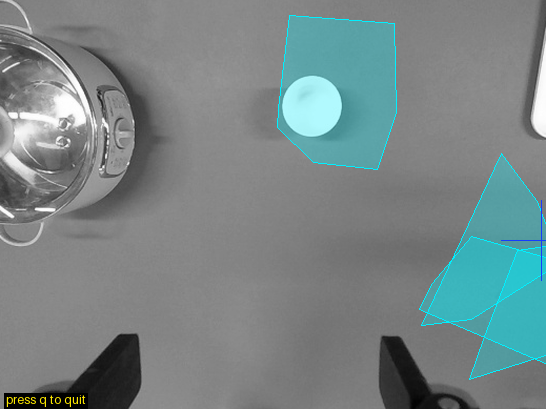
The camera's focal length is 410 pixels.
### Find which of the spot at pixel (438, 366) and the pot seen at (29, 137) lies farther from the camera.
Of the spot at pixel (438, 366) and the pot seen at (29, 137), the one with the larger depth is the spot at pixel (438, 366).

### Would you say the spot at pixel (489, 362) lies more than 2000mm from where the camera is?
No

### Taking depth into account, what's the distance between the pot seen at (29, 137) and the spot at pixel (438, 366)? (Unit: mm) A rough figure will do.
Measured in 3D, the distance from the pot seen at (29, 137) to the spot at pixel (438, 366) is 728mm.

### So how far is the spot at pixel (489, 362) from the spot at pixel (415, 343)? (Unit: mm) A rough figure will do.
The straight-line distance between the spot at pixel (489, 362) and the spot at pixel (415, 343) is 131mm.

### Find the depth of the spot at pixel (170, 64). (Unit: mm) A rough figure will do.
In camera coordinates, the spot at pixel (170, 64) has a depth of 612mm.

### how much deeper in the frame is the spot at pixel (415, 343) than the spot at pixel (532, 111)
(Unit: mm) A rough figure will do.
The offset in depth of the spot at pixel (415, 343) relative to the spot at pixel (532, 111) is 90mm.

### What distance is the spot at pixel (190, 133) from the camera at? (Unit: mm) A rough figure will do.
The spot at pixel (190, 133) sits 629mm from the camera.

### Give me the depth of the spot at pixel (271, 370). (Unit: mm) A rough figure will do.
The z-distance from the camera to the spot at pixel (271, 370) is 696mm.

